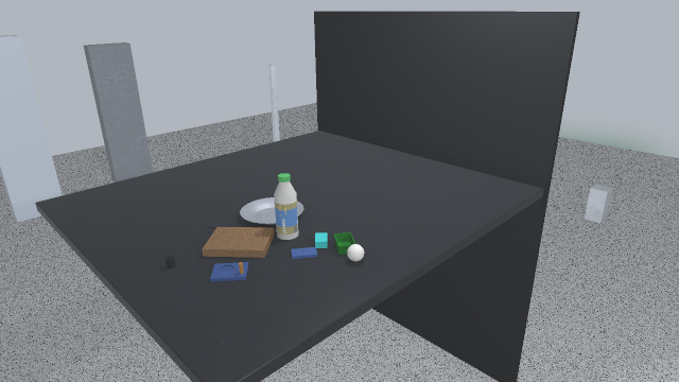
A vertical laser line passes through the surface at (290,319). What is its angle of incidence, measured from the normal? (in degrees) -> 0
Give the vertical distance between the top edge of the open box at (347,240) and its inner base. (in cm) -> 2.1
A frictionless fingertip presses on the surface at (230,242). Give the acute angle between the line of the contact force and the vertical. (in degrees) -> 0
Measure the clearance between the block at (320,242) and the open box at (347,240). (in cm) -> 1.8
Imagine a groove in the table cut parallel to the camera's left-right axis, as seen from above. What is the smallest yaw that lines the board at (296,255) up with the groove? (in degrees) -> 10
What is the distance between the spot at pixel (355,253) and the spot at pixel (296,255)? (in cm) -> 14.5
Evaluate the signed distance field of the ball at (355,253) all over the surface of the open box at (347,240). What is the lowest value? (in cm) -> 1.2
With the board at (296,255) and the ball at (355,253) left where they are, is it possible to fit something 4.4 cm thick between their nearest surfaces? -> Yes
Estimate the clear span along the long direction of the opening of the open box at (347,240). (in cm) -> 6.1
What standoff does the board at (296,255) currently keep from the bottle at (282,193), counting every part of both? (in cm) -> 6.5
